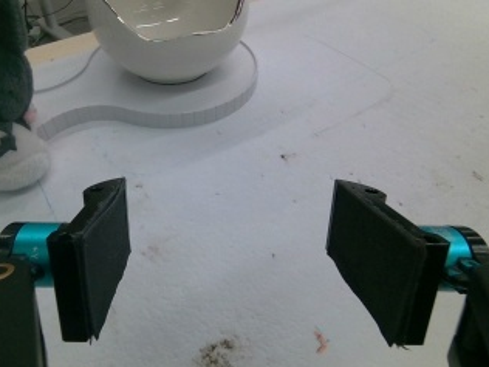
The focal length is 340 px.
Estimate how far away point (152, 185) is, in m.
0.245
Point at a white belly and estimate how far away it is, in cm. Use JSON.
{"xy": [16, 168], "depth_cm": 21.6}
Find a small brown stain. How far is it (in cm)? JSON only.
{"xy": [217, 353], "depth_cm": 17.2}
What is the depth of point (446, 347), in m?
0.174
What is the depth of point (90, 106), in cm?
28.4
